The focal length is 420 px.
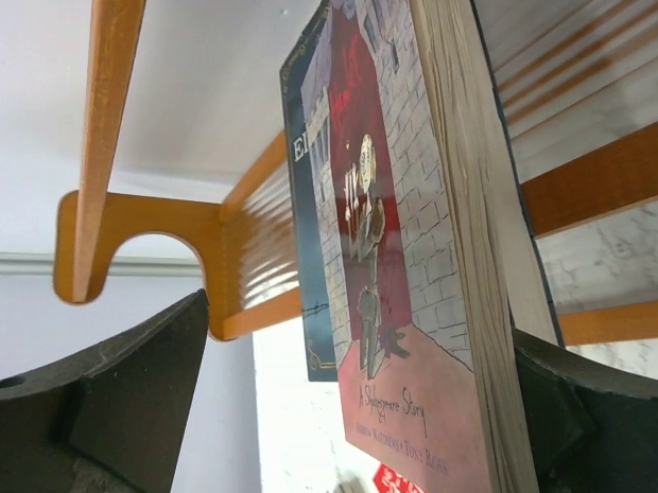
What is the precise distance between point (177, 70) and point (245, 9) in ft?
0.244

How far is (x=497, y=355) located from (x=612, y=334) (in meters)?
0.203

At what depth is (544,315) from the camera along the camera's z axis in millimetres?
138

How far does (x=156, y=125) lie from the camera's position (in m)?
0.351

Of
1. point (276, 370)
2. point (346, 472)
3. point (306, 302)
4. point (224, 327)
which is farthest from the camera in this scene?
point (276, 370)

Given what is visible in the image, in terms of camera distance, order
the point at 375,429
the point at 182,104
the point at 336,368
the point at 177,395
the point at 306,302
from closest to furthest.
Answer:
the point at 177,395, the point at 375,429, the point at 336,368, the point at 306,302, the point at 182,104

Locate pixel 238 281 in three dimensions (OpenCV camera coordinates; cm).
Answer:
(-9.0, 3.5, 41.1)

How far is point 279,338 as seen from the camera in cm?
68.0

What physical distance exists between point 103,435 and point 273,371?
2.095 feet

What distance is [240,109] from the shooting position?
341 mm

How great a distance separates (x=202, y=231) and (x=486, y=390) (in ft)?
1.298

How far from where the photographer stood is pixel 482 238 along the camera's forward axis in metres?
0.098

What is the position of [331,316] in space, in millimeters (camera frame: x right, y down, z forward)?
(1, 35, 206)

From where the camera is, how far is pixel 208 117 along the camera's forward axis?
348 mm

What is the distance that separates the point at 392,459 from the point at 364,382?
0.032 meters

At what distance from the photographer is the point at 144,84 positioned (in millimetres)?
298

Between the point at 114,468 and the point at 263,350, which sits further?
the point at 263,350

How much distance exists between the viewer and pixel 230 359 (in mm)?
795

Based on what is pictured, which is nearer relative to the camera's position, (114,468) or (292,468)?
(114,468)

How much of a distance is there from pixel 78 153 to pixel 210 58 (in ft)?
0.609

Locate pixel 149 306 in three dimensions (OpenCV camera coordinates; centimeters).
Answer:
(-32.4, 10.9, 74.2)

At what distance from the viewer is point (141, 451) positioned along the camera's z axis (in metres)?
0.096

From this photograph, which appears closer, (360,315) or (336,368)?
(360,315)
